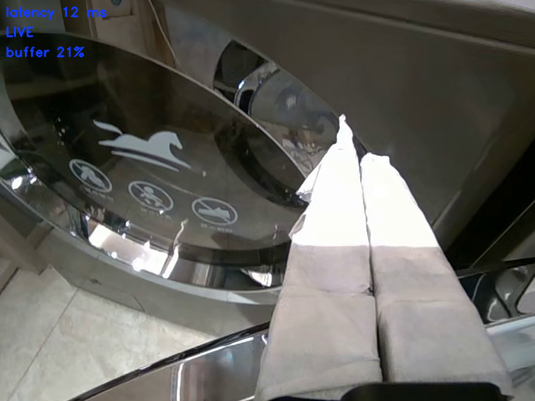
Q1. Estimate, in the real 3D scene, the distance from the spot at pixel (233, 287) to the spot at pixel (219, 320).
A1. around 0.161 metres

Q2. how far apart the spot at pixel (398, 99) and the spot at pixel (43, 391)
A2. around 1.006 metres

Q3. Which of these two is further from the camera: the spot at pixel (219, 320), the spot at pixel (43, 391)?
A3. the spot at pixel (43, 391)

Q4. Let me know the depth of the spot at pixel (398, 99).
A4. around 0.295 metres

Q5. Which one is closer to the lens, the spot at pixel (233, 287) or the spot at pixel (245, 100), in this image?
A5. the spot at pixel (245, 100)

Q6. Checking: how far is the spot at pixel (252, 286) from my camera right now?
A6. around 0.636 metres

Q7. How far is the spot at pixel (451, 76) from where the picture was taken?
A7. around 0.268 metres

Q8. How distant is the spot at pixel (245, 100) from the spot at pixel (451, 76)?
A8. around 0.147 metres

